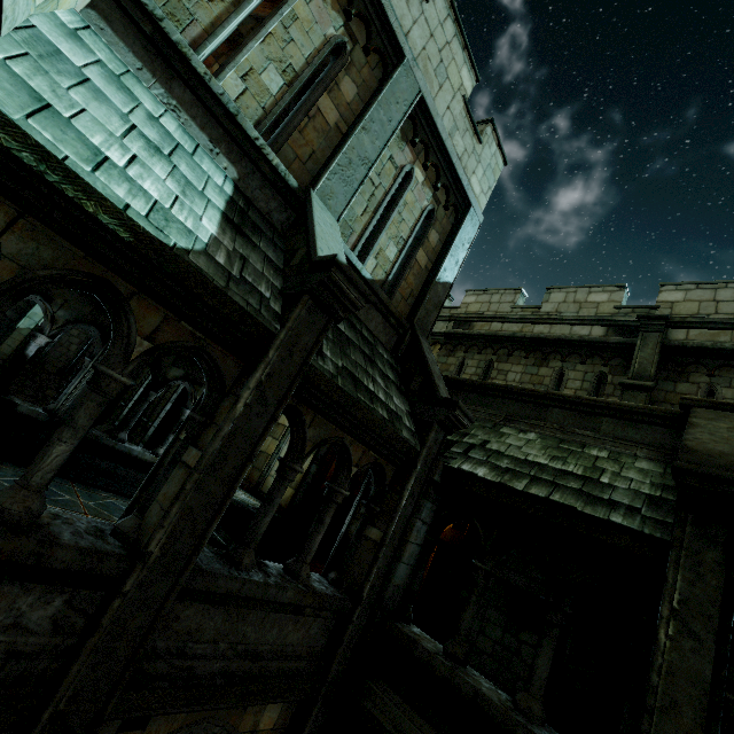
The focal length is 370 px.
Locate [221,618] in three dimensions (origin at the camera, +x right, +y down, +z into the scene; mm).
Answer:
(-1542, 2675, 3900)

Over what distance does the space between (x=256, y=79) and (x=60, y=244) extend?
12.0 ft

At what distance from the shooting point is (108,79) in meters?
3.31

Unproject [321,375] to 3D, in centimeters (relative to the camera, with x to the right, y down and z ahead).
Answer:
(-53, 10, 432)

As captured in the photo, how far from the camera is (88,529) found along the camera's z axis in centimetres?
320

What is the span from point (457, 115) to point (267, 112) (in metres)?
4.66

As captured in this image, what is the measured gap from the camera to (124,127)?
3172mm

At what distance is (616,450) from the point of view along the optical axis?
5.78 m

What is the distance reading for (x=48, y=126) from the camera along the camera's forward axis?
247 cm

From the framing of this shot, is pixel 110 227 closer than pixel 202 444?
Yes

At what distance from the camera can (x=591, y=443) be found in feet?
19.8

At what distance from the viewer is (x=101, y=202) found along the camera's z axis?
2.67 metres

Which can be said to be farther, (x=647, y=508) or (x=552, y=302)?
(x=552, y=302)

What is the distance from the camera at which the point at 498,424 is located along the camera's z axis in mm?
7078

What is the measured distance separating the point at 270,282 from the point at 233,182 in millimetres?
1513

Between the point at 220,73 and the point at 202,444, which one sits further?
the point at 220,73

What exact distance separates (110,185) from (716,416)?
764cm

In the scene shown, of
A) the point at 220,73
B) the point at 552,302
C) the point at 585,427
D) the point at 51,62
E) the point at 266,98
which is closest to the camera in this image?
the point at 51,62

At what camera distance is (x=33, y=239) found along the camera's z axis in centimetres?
262

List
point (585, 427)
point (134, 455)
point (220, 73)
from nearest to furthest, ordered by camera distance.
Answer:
1. point (220, 73)
2. point (585, 427)
3. point (134, 455)

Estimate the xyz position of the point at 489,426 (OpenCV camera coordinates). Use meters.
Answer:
(2.35, 1.13, 7.05)

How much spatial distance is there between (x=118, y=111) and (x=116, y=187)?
1042 mm

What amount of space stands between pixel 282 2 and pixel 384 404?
5.69 m
